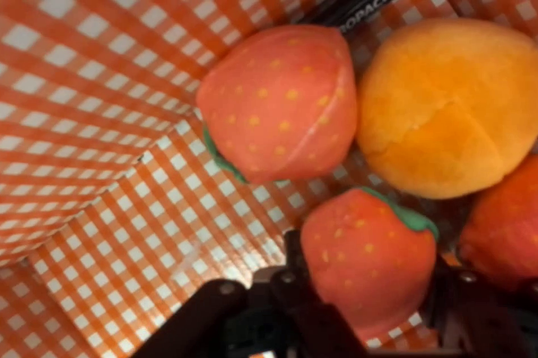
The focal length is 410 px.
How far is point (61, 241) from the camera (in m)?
0.189
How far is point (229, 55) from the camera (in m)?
0.129
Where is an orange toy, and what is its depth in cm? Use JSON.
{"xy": [456, 107], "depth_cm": 11.5}
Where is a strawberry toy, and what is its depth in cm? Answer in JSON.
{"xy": [369, 243], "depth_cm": 12.8}
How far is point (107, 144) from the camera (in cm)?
14.5
